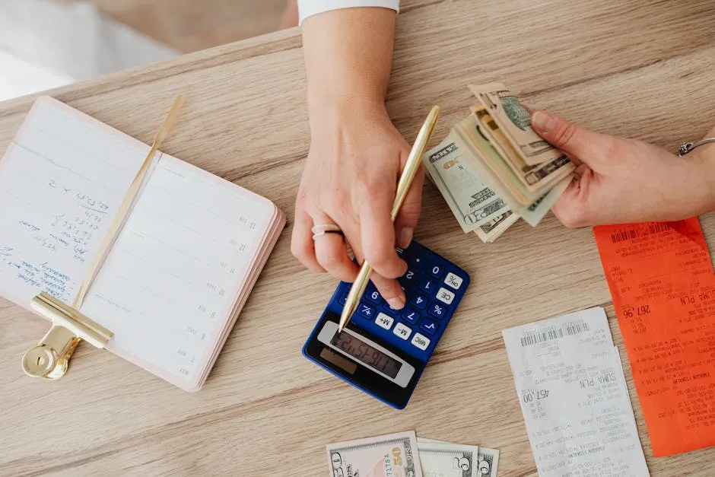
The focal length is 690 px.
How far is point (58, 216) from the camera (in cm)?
48.5
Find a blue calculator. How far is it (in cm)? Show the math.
Pixel: (388, 329)
Edge pixels: (338, 376), (458, 267)
Size in the image = √((458 − 338)² + (376 − 267)²) = 162 px
True size ≈ 11.2 cm
Distance = focal length × true size ÷ size in the image = 690 × 11.2 ÷ 162 = 47.7 cm
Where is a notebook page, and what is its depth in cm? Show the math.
Pixel: (178, 268)
Edge pixels: (139, 364), (214, 177)
Size in the image = √((214 − 139)² + (364 − 177)²) = 201 px
True size ≈ 14.0 cm
Distance = focal length × true size ÷ size in the image = 690 × 14.0 ÷ 201 = 48.1 cm
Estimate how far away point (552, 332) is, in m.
0.476
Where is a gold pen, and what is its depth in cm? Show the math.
Pixel: (395, 209)
Edge pixels: (339, 331), (436, 106)
Size in the image = √((436 − 339)² + (331 − 106)²) = 245 px
True size ≈ 15.6 cm
Distance = focal length × true size ÷ size in the image = 690 × 15.6 ÷ 245 = 43.9 cm
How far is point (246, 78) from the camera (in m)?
0.500
